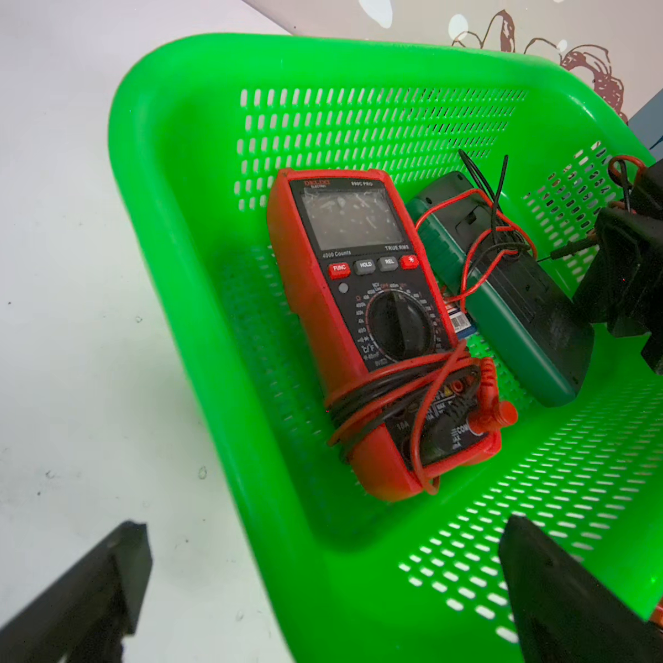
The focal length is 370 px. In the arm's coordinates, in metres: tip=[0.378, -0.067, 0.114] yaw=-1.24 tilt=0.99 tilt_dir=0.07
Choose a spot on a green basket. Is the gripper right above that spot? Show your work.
Green basket: pixel (383, 578)
Where the gripper would land: (315, 533)
Offset right in the image ≈ 0.050 m
Offset up in the image ≈ -0.016 m
Image right, in the arm's axes = (cos(yaw), sin(yaw)) = (cos(-1.24), sin(-1.24)) = (0.325, -0.946)
Image up, in the arm's axes = (-sin(yaw), cos(yaw)) = (0.946, 0.325)
Move = offset right × image right + offset up × image up = 0.050 × (0.325, -0.946) + (-0.016) × (0.946, 0.325) = (0.001, -0.053) m
New position = tip + move = (0.378, -0.067) + (0.001, -0.053) = (0.379, -0.120) m
Distance to move = √(0.001² + (-0.053)²) = 0.053 m
Lined up (within 0.02 m)? 0.053 ≥ 0.02, so no
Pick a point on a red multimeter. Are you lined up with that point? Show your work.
Red multimeter: pixel (364, 298)
Where the gripper would land: (315, 533)
Offset right in the image ≈ 0.038 m
Offset up in the image ≈ 0.099 m
Image right, in the arm's axes = (cos(yaw), sin(yaw)) = (cos(-1.24), sin(-1.24)) = (0.325, -0.946)
Image up, in the arm's axes = (-sin(yaw), cos(yaw)) = (0.946, 0.325)
Move = offset right × image right + offset up × image up = 0.038 × (0.325, -0.946) + 0.099 × (0.946, 0.325) = (0.106, -0.004) m
New position = tip + move = (0.378, -0.067) + (0.106, -0.004) = (0.484, -0.071) m
Distance to move = √(0.106² + (-0.004)²) = 0.106 m
Lined up (within 0.02 m)? 0.106 ≥ 0.02, so no
